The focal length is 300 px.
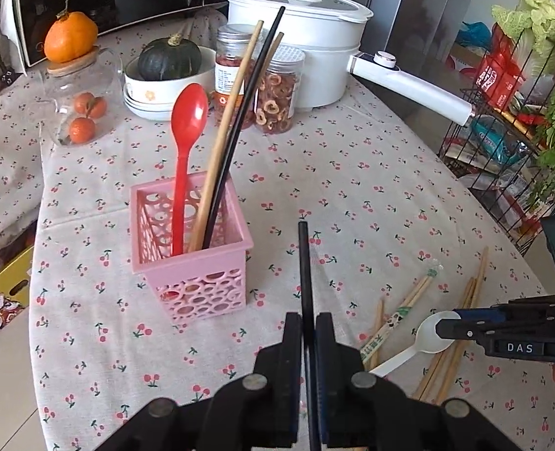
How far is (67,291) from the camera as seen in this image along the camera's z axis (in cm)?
24.6

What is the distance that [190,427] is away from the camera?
62mm

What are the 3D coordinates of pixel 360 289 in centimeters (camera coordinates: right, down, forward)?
(8.1, 6.2, 28.3)

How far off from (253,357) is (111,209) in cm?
22.7

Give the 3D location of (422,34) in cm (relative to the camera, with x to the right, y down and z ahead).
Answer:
(41.0, -58.1, 69.4)

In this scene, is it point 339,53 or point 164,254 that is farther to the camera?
point 339,53

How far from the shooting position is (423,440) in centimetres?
5.4

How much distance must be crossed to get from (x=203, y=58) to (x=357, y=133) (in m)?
0.28

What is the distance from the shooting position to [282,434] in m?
0.06

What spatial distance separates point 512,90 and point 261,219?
1.565 ft

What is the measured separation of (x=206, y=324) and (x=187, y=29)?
2.083 feet

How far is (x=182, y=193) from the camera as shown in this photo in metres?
0.21

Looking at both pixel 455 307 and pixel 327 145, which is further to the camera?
pixel 327 145

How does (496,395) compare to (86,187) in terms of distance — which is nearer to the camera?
(496,395)

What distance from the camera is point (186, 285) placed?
0.20 m

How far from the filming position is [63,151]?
1.198 feet

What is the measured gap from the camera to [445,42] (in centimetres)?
92.8
